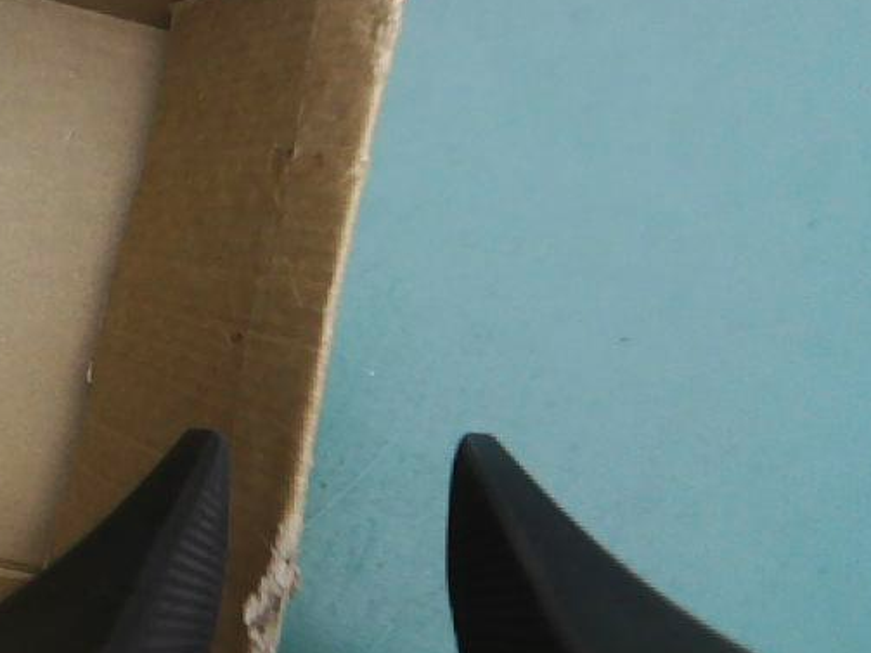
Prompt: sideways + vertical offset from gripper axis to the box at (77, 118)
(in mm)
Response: left: 83 mm / up: 21 mm

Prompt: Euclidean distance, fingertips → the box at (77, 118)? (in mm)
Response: 193 mm

